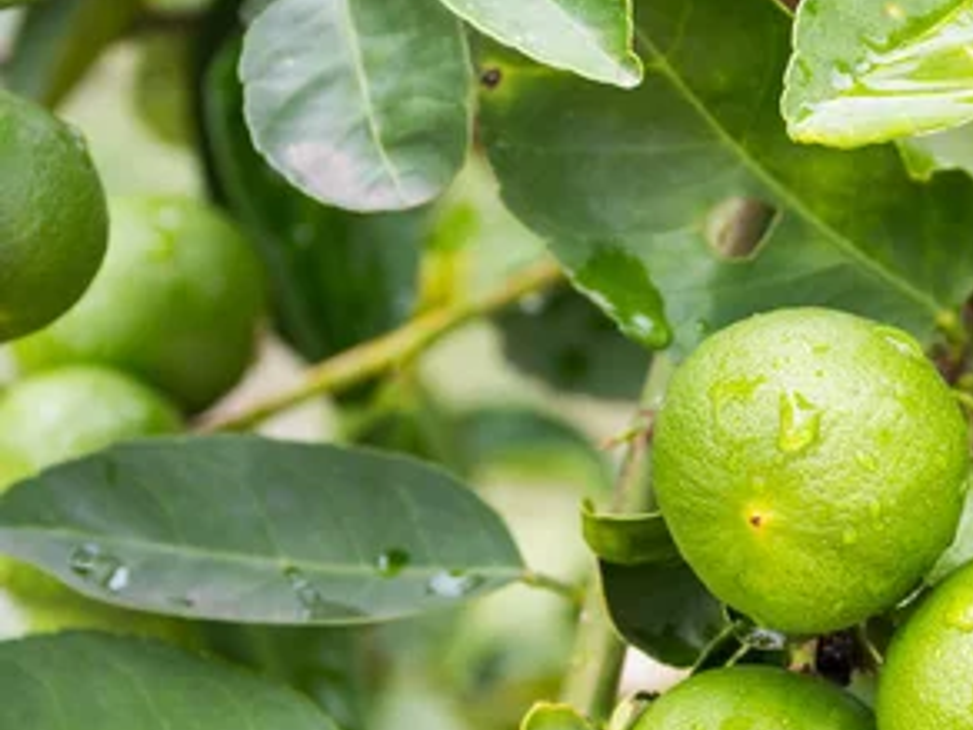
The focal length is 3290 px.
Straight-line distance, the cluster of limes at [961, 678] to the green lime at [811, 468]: 3.6 cm.
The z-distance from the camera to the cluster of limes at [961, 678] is 45.5 cm.
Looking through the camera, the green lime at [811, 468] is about 46.0 cm away.
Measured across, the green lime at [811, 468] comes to 4.4 cm.
